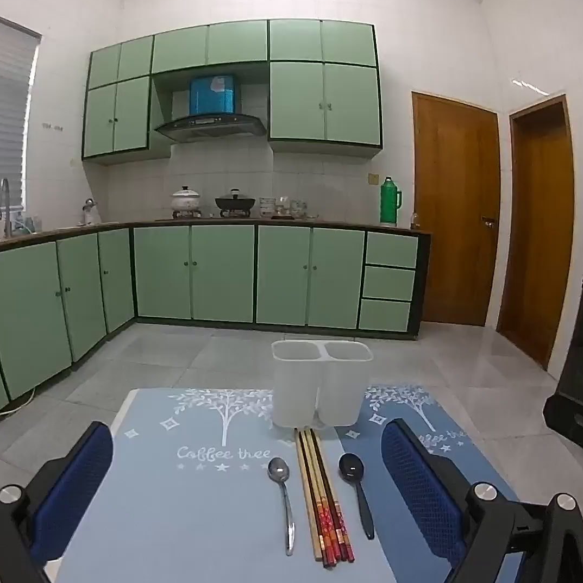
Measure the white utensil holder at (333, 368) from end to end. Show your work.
Real size ~ 12.9 cm
Edges: (322, 340), (322, 421)
Size in the image = 421 - 340 = 81 px
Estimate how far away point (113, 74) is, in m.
1.97
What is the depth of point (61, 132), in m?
1.95
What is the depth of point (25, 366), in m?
1.34
